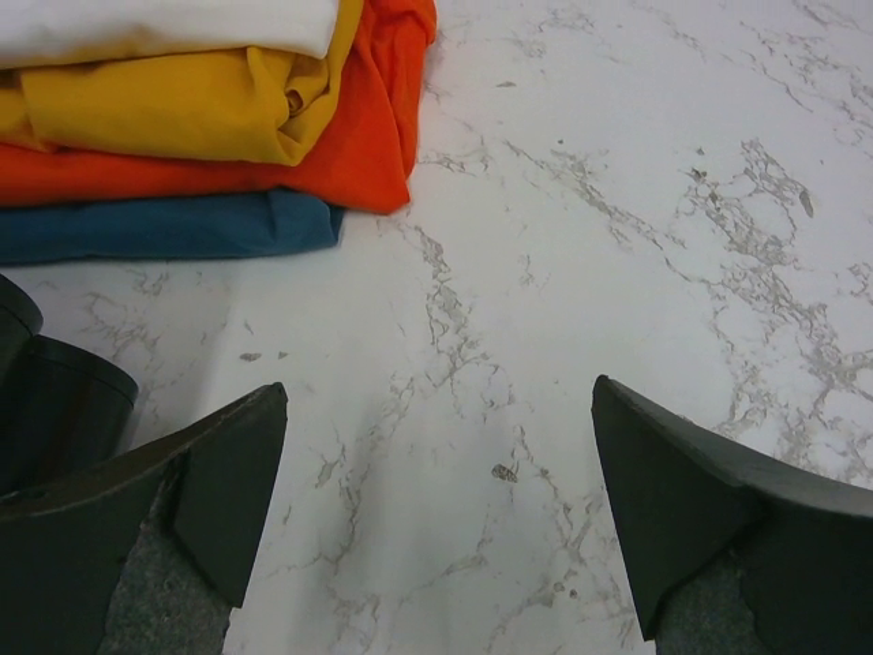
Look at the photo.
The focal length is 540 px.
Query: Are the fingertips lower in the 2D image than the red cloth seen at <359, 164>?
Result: yes
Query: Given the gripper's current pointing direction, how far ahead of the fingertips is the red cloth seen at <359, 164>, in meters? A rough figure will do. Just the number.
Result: 0.16
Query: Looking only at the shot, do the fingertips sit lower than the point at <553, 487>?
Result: no
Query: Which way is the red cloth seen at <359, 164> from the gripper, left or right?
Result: left
